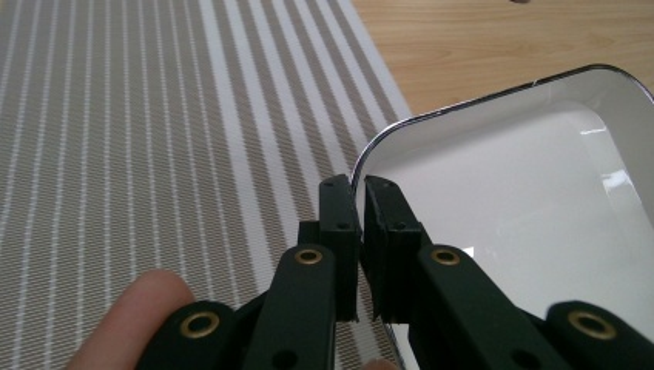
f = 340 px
Question: Can you tell if point (216, 225) is closer to the camera than point (398, 258)?
Answer: nope

Question: Where along the depth axis is point (155, 302), counting from the camera? Answer in a sentence.
Answer: Point (155, 302) sits about 6.2 centimeters away.

Question: From the camera, how far is point (247, 162)? Answer in a sentence.
Answer: The depth is 22.9 centimeters.

